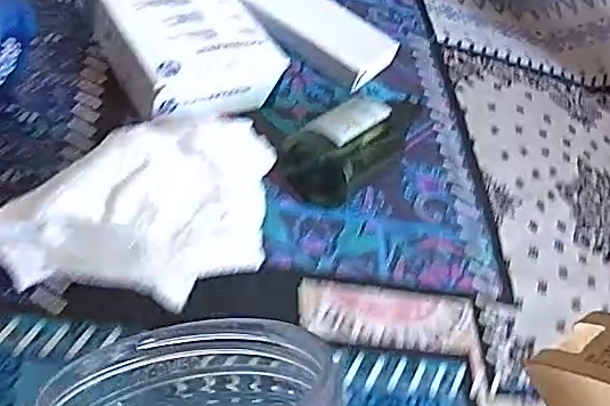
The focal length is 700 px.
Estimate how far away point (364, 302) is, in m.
0.304
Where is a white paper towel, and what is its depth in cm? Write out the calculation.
Position in the image: (165, 208)
Endpoints: (29, 193), (262, 221)
Apparent size = √((262 − 29)² + (221 − 193)²) = 235 px
Real size ≈ 9.6 cm
Distance = focal length × real size ÷ apparent size = 700 × 9.6 ÷ 235 = 28.6 cm
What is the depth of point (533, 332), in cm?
31.5
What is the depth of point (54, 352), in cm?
26.1
